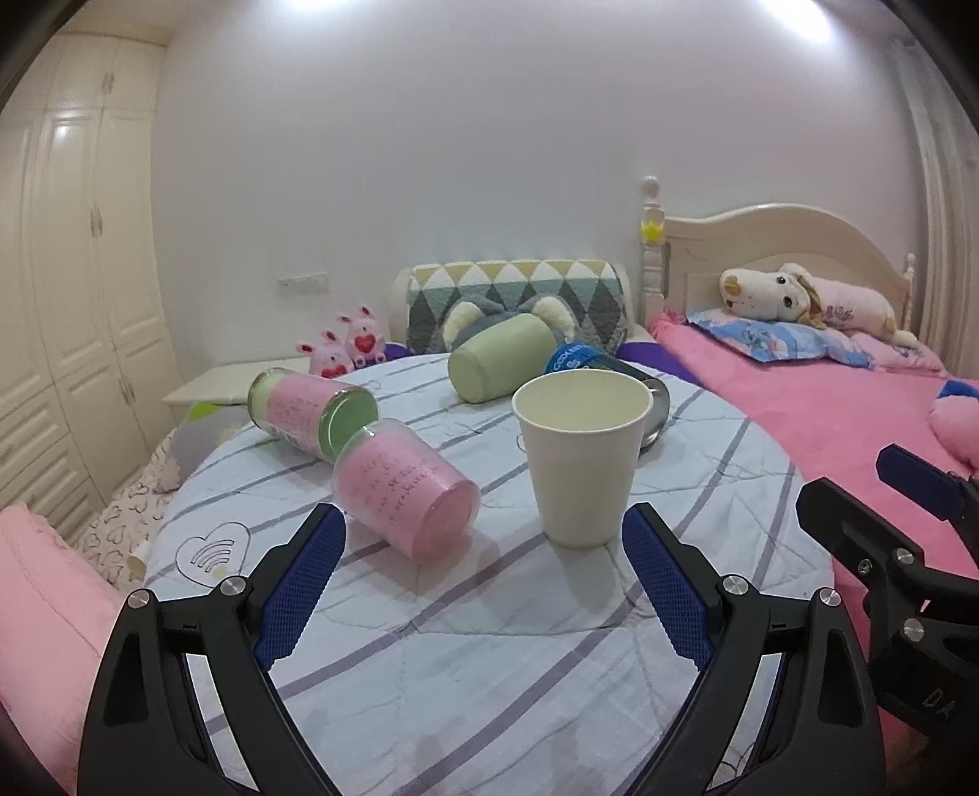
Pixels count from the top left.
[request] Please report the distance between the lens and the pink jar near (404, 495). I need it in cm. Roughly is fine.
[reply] 19 cm
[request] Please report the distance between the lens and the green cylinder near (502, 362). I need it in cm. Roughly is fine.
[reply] 37 cm
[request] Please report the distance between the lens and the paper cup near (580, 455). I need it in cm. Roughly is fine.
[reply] 17 cm
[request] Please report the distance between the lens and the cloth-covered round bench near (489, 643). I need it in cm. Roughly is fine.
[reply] 15 cm
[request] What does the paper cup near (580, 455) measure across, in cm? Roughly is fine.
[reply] 6 cm
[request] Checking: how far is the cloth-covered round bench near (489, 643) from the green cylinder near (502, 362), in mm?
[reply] 272 mm
